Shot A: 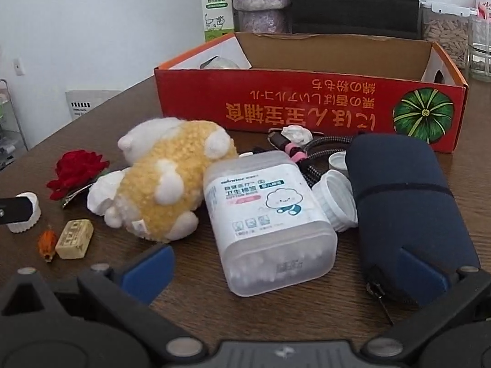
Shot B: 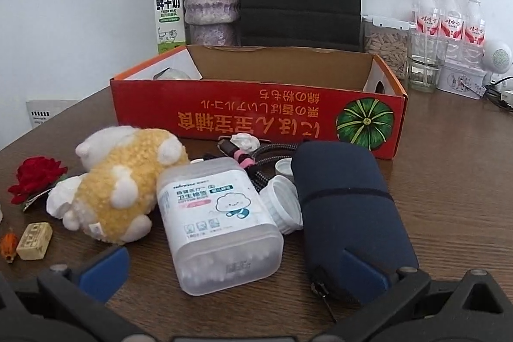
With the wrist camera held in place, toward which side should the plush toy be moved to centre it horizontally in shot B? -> right
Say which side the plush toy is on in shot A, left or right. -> left
